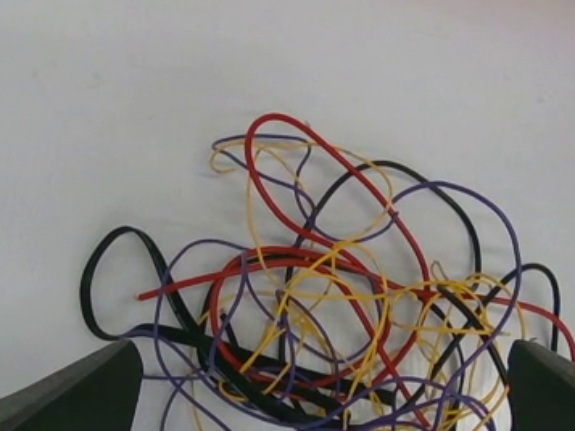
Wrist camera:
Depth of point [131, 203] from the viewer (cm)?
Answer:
32.7 cm
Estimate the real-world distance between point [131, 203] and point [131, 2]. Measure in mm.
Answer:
113 mm
